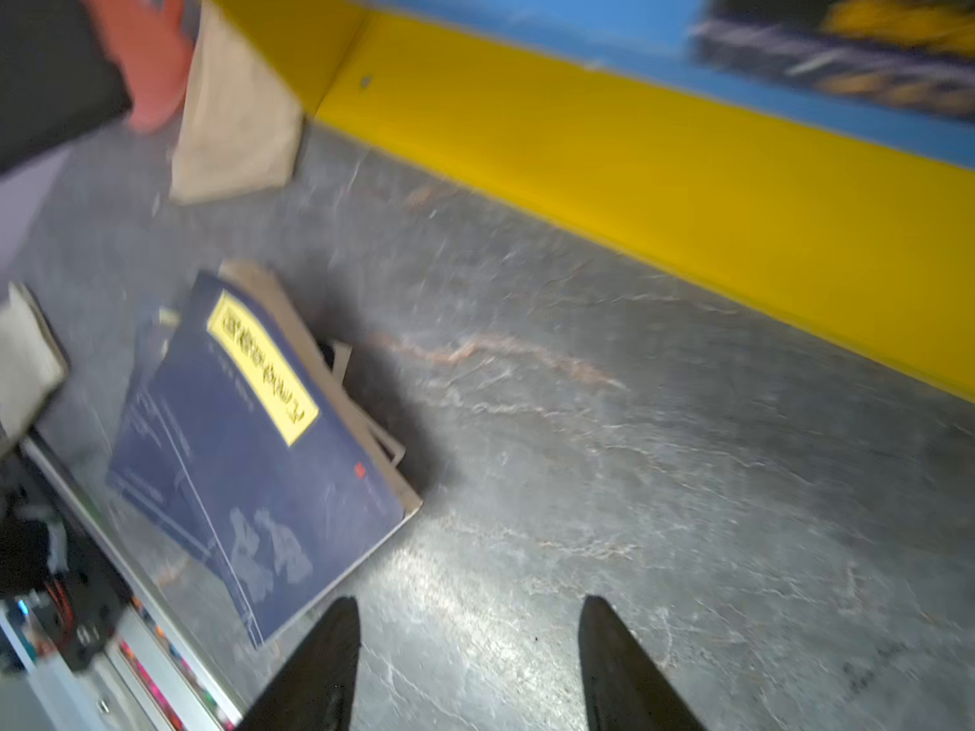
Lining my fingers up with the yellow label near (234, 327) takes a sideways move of 0.149 m left.
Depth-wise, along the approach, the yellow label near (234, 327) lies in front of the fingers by 0.207 m.
